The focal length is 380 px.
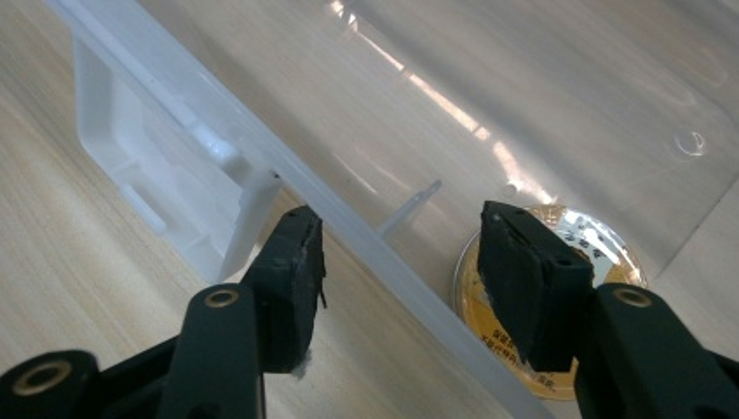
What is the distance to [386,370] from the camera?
156 mm

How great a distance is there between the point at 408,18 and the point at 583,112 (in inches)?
3.86

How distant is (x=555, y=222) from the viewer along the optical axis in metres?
0.142

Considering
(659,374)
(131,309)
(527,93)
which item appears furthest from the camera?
(527,93)

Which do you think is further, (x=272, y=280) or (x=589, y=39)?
(x=589, y=39)

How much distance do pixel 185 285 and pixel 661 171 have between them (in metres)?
0.223

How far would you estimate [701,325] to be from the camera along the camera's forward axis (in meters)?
0.161

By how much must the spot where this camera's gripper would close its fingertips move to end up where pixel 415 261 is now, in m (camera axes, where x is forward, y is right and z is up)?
(0.053, 0.012, -0.016)

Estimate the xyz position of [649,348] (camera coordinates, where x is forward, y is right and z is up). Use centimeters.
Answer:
(5.5, 4.1, -2.0)

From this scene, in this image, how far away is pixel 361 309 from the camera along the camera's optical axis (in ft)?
0.529

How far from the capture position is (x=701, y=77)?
0.188 meters

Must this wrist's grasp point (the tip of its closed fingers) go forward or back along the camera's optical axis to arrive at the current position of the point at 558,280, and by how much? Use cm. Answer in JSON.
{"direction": "back", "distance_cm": 4.3}

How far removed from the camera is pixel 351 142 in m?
0.178

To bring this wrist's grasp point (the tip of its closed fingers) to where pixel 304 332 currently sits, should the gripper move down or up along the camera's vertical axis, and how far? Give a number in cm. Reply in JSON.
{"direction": "down", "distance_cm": 1.8}

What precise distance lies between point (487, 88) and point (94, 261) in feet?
0.643

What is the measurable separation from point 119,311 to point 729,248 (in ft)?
0.883

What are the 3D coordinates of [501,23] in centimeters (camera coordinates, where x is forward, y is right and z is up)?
(19.3, 6.8, 9.5)

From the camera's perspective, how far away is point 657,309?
63 millimetres

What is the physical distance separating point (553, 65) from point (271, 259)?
0.587ft

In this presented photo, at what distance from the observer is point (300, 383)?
0.155 meters

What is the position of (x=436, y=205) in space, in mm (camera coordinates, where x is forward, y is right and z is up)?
(171, 31, 2)

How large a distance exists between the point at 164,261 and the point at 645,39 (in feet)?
0.842

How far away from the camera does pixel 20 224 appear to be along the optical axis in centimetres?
16.6

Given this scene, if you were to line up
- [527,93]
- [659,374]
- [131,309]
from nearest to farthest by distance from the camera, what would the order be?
[659,374] < [131,309] < [527,93]

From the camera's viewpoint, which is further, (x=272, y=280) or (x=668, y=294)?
(x=668, y=294)

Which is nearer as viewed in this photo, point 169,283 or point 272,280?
point 272,280

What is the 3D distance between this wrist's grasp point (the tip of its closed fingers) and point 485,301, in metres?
0.039
